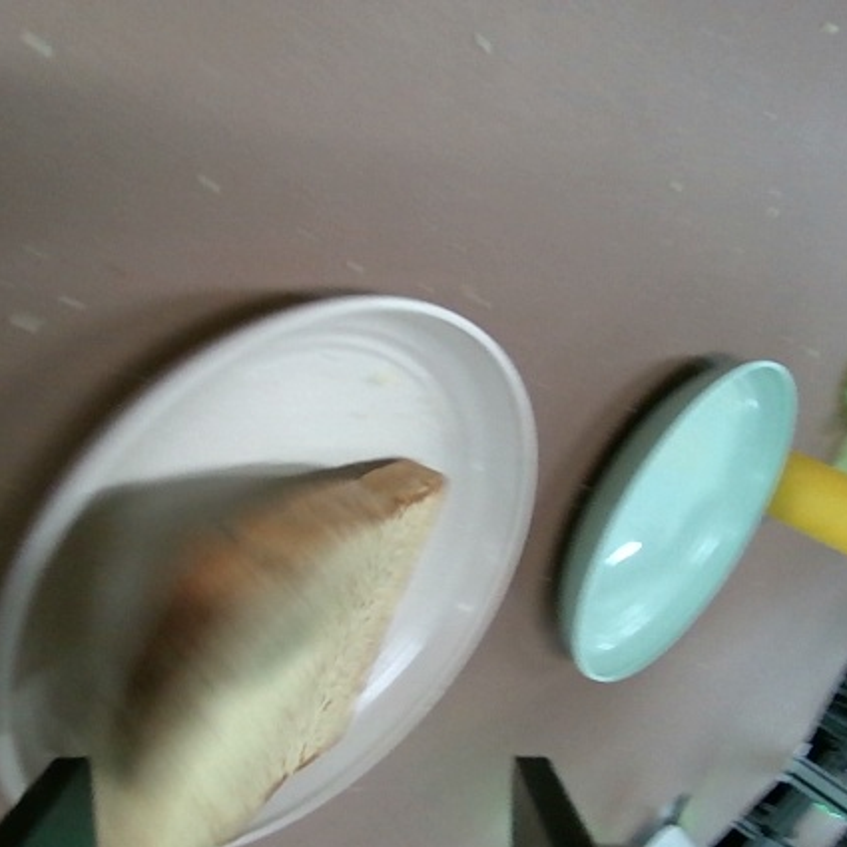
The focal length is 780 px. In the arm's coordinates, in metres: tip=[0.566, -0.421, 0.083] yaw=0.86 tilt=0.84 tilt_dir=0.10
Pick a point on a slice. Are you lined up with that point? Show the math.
Slice: at (252, 672)
Where the gripper would land if lowered straight down: (208, 668)
Error right in the picture ≈ 0.009 m
Error up in the picture ≈ -0.004 m
Picture right, in the arm's axes = (cos(yaw), sin(yaw)) = (cos(0.86), sin(0.86)) = (0.652, 0.758)
Picture up, in the arm's axes = (-sin(yaw), cos(yaw)) = (-0.758, 0.652)
Move = error right × picture right + error up × picture up = 0.009 × (0.652, 0.758) + (-0.004) × (-0.758, 0.652) = (0.009, 0.004) m
New position = tip + move = (0.566, -0.421) + (0.009, 0.004) = (0.575, -0.417) m
Distance to move = √(0.009² + 0.004²) = 0.010 m
Lined up (within 0.02 m)? 0.010 < 0.02, so yes
